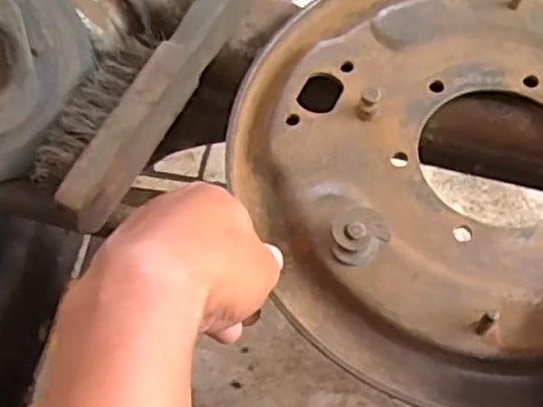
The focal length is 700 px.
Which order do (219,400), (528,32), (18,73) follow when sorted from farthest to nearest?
1. (219,400)
2. (528,32)
3. (18,73)

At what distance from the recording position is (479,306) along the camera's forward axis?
35.5 centimetres

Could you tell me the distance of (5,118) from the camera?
0.404 metres

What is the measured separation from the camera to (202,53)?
0.429 meters

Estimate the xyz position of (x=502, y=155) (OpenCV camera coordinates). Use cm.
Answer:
(15.2, -3.1, 46.2)

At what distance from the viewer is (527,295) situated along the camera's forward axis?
357 mm

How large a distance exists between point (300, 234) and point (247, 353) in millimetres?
371

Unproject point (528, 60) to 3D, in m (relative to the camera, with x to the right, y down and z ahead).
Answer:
(0.158, -0.087, 0.438)

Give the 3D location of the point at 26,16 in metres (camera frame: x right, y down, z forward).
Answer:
(-0.135, -0.102, 0.411)

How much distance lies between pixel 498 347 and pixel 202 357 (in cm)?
43.4

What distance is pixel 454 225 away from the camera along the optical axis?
0.382 meters

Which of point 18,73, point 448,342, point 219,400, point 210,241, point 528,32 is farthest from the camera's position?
point 219,400

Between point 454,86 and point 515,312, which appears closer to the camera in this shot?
point 515,312

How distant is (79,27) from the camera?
1.411 ft

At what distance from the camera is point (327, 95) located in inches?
16.83

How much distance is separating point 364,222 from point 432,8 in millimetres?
169

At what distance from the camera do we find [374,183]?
15.59 inches

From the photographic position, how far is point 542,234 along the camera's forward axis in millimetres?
376

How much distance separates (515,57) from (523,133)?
47 millimetres

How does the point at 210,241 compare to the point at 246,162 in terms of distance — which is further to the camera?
the point at 246,162

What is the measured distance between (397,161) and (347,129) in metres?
0.036

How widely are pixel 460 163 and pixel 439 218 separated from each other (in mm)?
108
